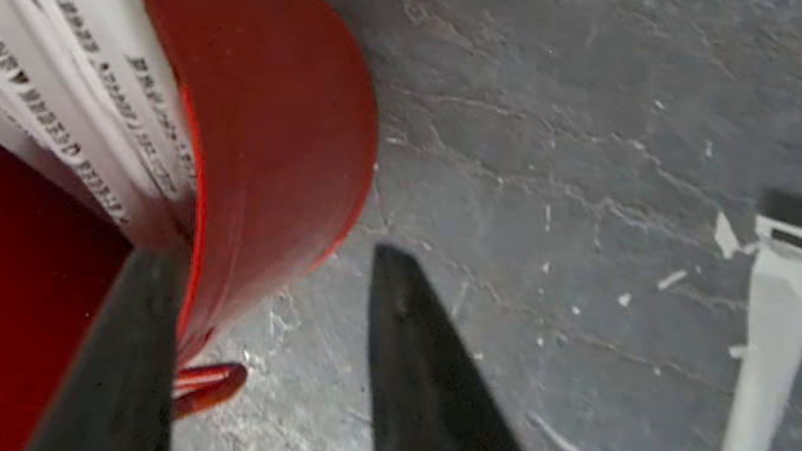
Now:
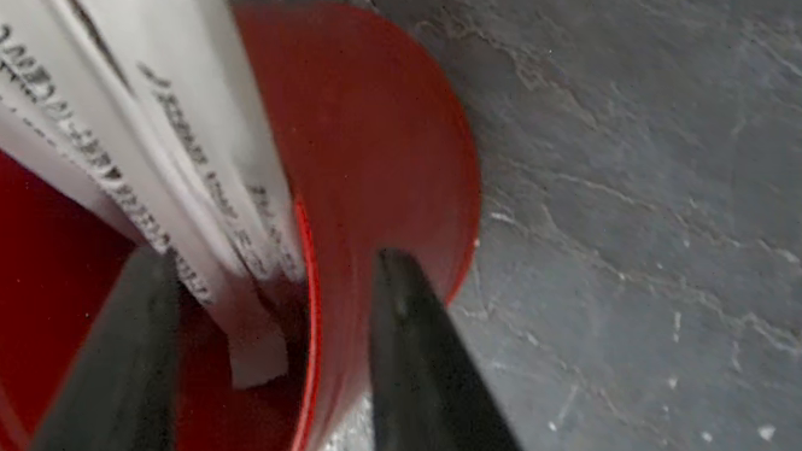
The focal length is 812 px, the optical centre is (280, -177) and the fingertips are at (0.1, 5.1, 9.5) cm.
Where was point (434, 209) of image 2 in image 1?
[334, 136]
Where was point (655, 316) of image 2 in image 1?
[529, 211]
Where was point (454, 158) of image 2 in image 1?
[351, 91]
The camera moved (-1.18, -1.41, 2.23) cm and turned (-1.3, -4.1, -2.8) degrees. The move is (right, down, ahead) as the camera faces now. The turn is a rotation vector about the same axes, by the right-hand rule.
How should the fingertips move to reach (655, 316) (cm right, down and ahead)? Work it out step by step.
Same point in image 1: (529, 211)
Lens distortion: small
Corrected for the turn = (529, 211) rotated by (1.3, 4.1, 2.8) degrees = (572, 211)
Disparity in y = 211 - 316 = -105 px
Pixels from centre = 211 - (-177) = 388 px
Depth = (focal length × move down - pixels from centre × move ahead) / disparity = (812 × (-1.41) - 388 × 2.23) / (-105) = (-1144.92 - 865.24) / (-105) = -2010.16 / (-105) = 19.1 cm
Right of the camera ≈ 8.8 cm
Down from the camera ≈ 10.9 cm
From the fingertips = (right, down, depth) - fingertips = (8.8, 10.9, 19.1) - (0.1, 5.1, 9.5) = (8.7, 5.8, 9.6) cm
Between the fingers? no
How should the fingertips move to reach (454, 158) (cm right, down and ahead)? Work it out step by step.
Same point in image 1: (351, 91)
Lens distortion: small
Corrected for the turn = (351, 91) rotated by (1.3, 4.1, 2.8) degrees = (396, 77)
Disparity in y = 77 - 158 = -81 px
Pixels from centre = 77 - (-177) = 254 px
Depth = (focal length × move down - pixels from centre × move ahead) / disparity = (812 × (-1.41) - 254 × 2.23) / (-81) = (-1144.92 - 566.42) / (-81) = -1711.34 / (-81) = 21.1 cm
Right of the camera ≈ 4.5 cm
Down from the camera ≈ 8.1 cm
From the fingertips = (right, down, depth) - fingertips = (4.5, 8.1, 21.1) - (0.1, 5.1, 9.5) = (4.4, 3.0, 11.6) cm
Between the fingers? no
